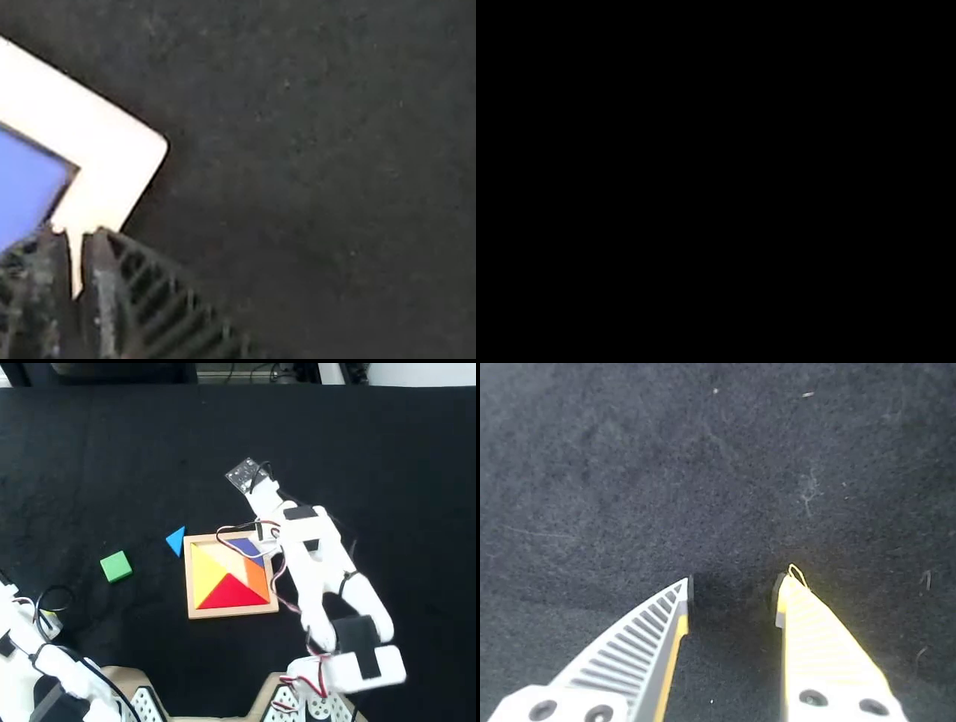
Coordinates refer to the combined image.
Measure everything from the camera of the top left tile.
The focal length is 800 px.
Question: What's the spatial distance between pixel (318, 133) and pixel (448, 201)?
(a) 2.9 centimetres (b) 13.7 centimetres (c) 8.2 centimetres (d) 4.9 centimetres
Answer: a

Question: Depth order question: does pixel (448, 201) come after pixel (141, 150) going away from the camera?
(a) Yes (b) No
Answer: a

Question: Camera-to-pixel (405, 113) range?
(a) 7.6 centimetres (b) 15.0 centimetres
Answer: b

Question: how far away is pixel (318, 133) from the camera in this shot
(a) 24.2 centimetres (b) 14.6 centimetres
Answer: b

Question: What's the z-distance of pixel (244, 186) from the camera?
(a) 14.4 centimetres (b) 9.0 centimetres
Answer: a

